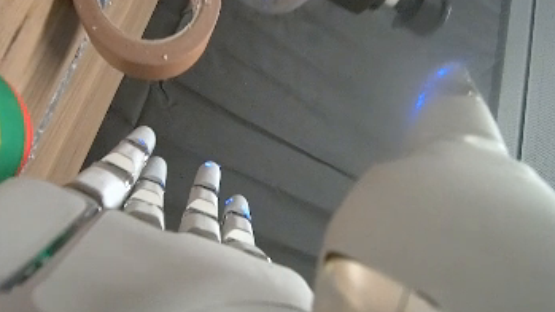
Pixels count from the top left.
### Work out how far pixel (458, 31) is from the camera's viewpoint. In centimeters, please. Number only.
97.6

### Which of pixel (272, 158) and pixel (77, 24) is at the front, depth-wise?
pixel (77, 24)

### What depth would a depth sensor at the camera report for pixel (62, 118) in centimeters? Number only.
35.1

### Depth estimate for pixel (275, 198), please. In centimeters, please. Number only.
66.0

### Can you tell me whether pixel (299, 10) or pixel (193, 86) is closer to the camera?
pixel (193, 86)

### Determine the distance from pixel (62, 118) to pixel (193, 86). In centimeters, please. Number only.
30.9

